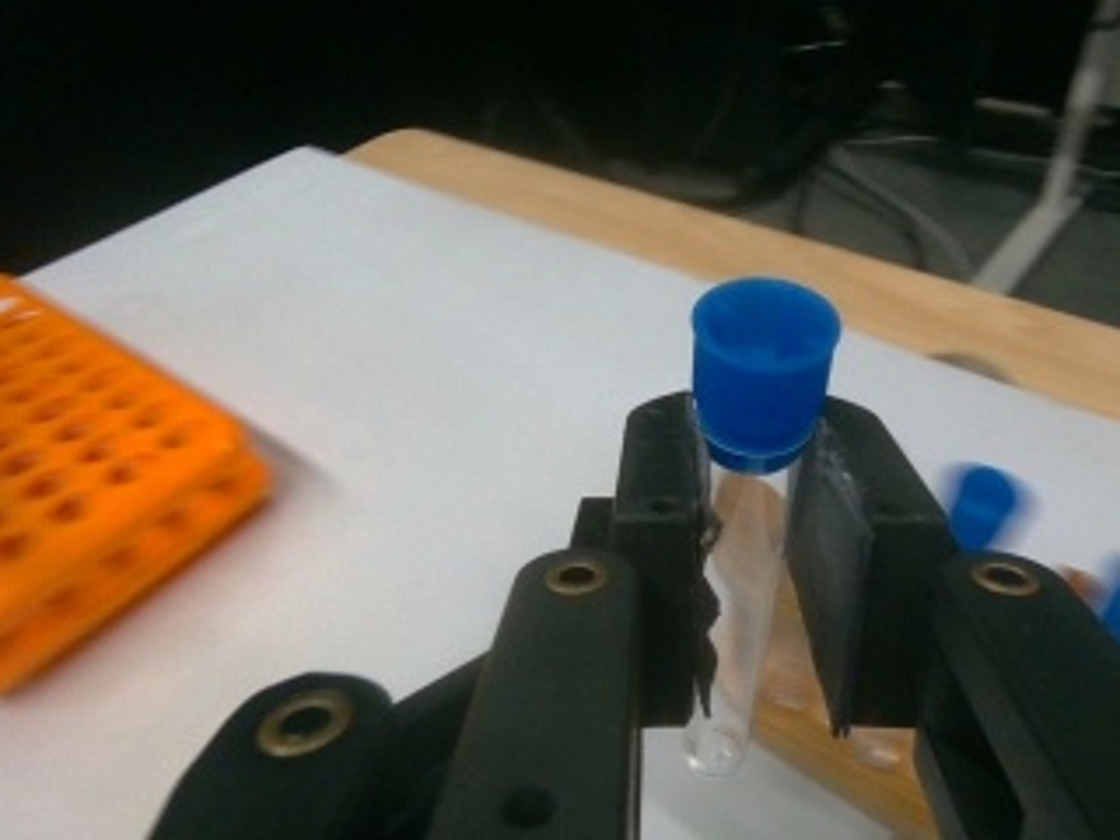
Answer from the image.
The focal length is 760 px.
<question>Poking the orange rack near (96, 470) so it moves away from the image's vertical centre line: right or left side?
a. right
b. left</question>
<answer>a. right</answer>
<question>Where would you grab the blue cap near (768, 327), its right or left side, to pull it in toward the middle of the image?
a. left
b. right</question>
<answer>a. left</answer>
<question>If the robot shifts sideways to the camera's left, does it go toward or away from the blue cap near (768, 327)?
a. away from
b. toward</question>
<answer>a. away from</answer>
